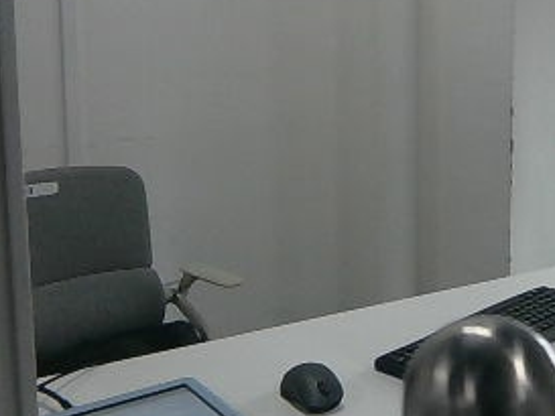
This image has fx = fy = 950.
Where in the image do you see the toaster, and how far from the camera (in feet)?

Not visible

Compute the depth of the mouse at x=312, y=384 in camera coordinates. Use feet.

Roughly 4 feet

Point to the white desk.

x=381, y=380

